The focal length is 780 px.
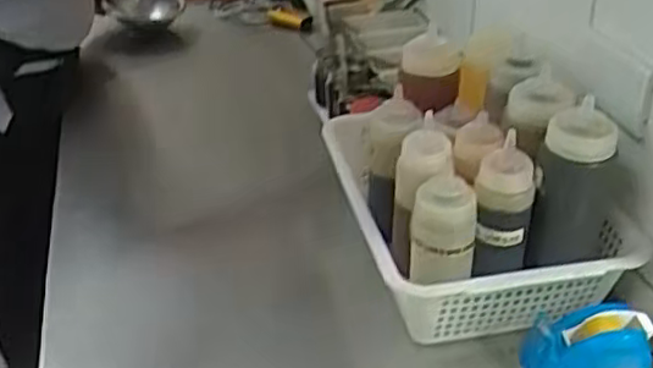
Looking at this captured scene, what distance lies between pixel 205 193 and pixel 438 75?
0.518 m

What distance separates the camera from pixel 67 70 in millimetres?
1281

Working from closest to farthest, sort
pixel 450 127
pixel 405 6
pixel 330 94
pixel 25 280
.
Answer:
pixel 450 127, pixel 330 94, pixel 405 6, pixel 25 280

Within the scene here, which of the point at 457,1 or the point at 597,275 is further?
the point at 457,1

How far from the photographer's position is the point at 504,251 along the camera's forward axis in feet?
2.480

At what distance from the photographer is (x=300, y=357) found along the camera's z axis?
36.79 inches

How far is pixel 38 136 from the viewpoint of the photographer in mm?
1231

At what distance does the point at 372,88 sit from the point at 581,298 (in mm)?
446

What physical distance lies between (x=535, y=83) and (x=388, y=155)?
0.559ft

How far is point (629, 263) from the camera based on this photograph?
71.7 centimetres

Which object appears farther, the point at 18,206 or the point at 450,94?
the point at 18,206

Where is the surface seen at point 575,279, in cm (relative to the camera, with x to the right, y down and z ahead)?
(23.7, 9.1, 73.6)

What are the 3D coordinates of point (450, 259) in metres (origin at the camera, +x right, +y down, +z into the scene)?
(0.115, 0.070, 0.714)

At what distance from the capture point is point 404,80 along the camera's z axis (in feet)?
2.784

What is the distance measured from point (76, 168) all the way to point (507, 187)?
727 millimetres

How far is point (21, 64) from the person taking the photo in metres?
1.204

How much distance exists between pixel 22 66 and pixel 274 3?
51.4 centimetres

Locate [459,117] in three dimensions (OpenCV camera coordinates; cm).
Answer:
(14.5, -7.2, 84.1)

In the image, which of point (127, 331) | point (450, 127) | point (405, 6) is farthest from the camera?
point (405, 6)

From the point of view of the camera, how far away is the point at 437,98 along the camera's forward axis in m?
0.855

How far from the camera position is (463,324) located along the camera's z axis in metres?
0.754

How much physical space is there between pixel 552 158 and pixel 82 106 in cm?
77.2
